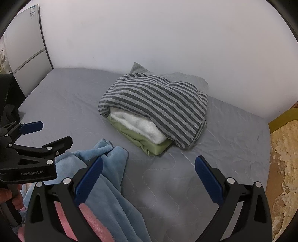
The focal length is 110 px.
<question>Who's farther from the camera here, pixel (x=140, y=38) or pixel (x=149, y=127)?
(a) pixel (x=149, y=127)
(b) pixel (x=140, y=38)</question>
<answer>b</answer>
<question>I want to know how far pixel (x=188, y=67) is from the camera.
(a) 0.65 m
(b) 0.38 m
(c) 0.23 m
(d) 1.10 m</question>
<answer>a</answer>
<question>Pixel (x=149, y=127) is how far from the grey bed at (x=223, y=139)?
(a) 0.29 m
(b) 0.44 m</question>
<answer>b</answer>
